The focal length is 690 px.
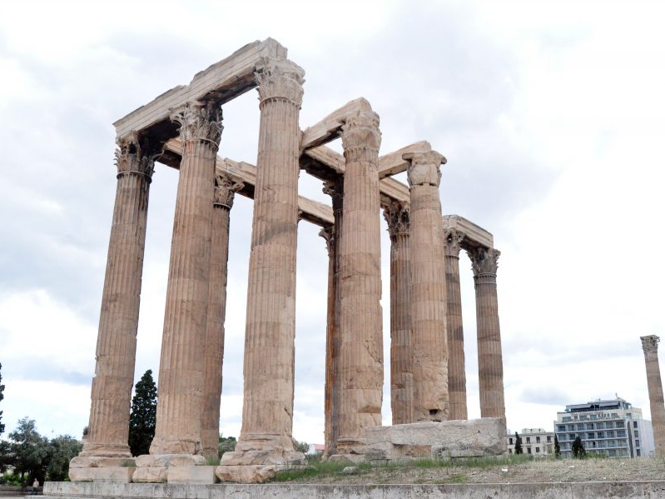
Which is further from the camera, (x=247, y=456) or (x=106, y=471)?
(x=106, y=471)

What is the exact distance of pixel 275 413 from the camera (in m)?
21.5

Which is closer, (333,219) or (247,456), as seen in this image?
(247,456)

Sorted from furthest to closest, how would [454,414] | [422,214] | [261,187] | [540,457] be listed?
[454,414]
[422,214]
[261,187]
[540,457]

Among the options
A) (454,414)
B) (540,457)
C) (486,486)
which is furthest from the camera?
(454,414)

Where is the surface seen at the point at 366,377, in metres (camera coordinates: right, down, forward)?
(1.20, 4.51, 24.13)

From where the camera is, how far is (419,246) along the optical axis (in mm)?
28942

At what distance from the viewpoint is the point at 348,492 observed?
15650mm

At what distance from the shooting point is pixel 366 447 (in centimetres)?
2192

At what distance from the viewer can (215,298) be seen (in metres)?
31.3

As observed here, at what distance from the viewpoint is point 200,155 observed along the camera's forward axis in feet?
88.7

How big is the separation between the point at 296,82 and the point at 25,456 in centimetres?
4459

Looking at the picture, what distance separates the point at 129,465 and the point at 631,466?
62.3 feet

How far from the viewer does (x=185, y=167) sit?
26930 millimetres

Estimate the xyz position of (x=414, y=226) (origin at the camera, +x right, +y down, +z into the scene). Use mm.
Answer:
(3525, -997, 29266)

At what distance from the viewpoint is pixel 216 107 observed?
91.7ft

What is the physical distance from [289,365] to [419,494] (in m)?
9.02

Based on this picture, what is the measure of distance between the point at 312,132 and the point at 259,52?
190 inches

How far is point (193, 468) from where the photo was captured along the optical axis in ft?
72.6

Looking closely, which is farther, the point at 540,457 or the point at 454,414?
the point at 454,414

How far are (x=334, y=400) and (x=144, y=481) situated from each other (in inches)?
411

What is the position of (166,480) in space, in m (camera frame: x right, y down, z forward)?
(-5.38, 7.47, 22.51)

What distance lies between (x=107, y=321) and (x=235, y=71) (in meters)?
11.5
